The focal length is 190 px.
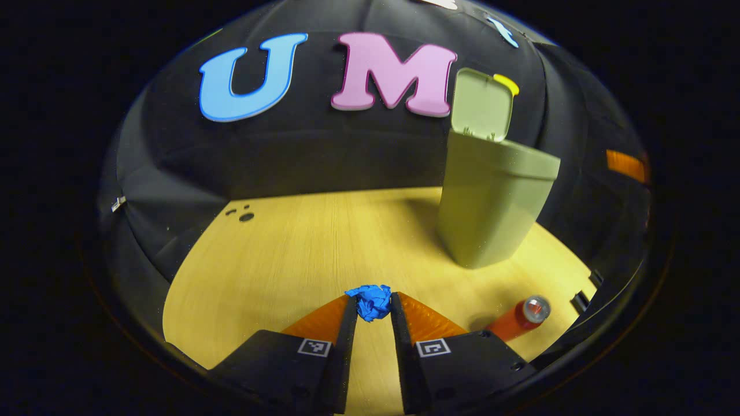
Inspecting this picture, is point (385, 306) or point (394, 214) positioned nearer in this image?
point (385, 306)

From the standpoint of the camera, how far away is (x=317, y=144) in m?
0.46

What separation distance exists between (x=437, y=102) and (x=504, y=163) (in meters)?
0.35

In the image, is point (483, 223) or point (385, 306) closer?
point (385, 306)

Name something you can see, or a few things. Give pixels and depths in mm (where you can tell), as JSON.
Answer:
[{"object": "crumpled paper", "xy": [373, 301], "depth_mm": 123}, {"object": "pop can", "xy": [517, 320]}, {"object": "wooden desktop", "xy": [289, 253], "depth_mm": 373}, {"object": "garbage bin", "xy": [491, 202], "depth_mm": 258}]

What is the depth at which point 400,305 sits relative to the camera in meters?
0.11

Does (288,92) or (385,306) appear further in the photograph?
(288,92)

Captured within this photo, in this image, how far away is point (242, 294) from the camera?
0.26m

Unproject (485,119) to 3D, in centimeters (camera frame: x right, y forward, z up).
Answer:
(27.8, 33.0, 26.2)

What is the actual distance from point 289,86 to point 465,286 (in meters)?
0.65

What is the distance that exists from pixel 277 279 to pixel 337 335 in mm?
295

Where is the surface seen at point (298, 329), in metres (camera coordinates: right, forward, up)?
(-0.040, 0.077, -0.071)

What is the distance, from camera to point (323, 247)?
393 millimetres

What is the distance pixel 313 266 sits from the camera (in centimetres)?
34.5

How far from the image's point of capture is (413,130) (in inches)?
18.75

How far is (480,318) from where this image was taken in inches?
9.32

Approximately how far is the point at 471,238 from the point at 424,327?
0.945 ft

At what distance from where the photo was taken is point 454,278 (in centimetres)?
32.6
